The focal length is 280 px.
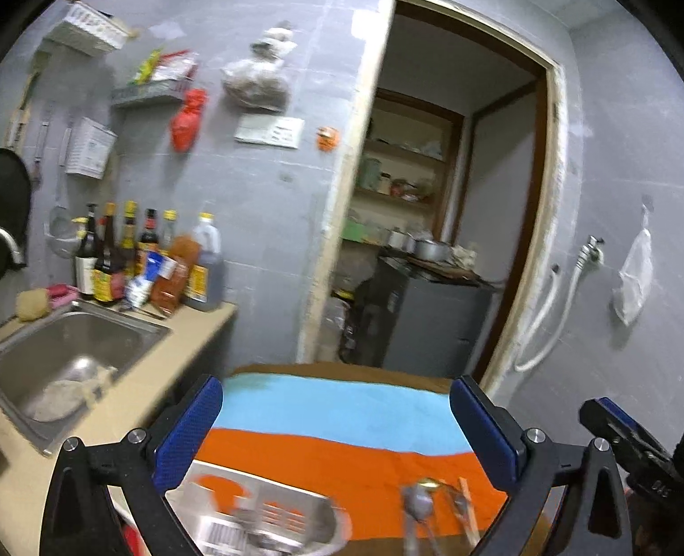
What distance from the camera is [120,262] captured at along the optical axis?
543 millimetres

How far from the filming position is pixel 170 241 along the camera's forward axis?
0.680 m

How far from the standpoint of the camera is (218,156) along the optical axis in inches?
25.98

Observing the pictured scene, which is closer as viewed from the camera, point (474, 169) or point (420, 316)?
point (420, 316)

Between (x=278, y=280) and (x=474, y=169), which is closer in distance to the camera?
(x=278, y=280)

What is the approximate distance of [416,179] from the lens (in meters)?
2.007

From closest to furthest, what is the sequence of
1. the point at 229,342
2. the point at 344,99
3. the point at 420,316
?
the point at 344,99, the point at 229,342, the point at 420,316

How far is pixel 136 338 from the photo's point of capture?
46.4cm

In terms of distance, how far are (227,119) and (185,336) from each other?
1.926 feet

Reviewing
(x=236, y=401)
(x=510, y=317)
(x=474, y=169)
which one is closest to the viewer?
(x=236, y=401)

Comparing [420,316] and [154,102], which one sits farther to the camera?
[420,316]

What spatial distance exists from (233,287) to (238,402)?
0.436m

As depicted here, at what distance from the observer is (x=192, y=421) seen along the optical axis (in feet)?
0.242

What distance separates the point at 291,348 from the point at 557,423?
3.043 ft

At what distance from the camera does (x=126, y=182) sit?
25.39 inches

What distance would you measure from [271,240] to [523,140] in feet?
4.454

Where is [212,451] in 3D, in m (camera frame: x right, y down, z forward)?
(-0.165, 0.218, 0.270)

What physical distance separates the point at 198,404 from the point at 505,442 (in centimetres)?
10.3

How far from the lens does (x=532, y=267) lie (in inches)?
31.51

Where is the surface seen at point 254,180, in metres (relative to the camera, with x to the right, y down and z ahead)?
(-0.232, -0.266, 0.684)

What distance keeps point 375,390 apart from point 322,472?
0.685 ft

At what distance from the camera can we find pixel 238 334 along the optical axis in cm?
78.1

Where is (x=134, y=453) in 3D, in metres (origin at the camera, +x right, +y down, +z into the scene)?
(-0.059, 0.048, 0.048)
